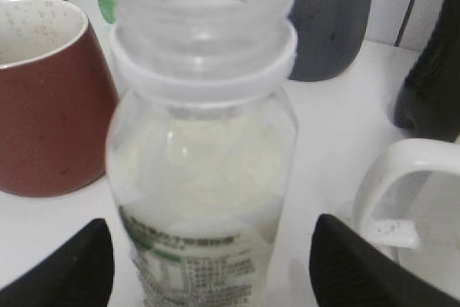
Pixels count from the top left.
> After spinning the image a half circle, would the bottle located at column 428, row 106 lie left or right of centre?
left
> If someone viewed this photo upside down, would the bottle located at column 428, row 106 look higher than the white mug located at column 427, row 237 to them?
no
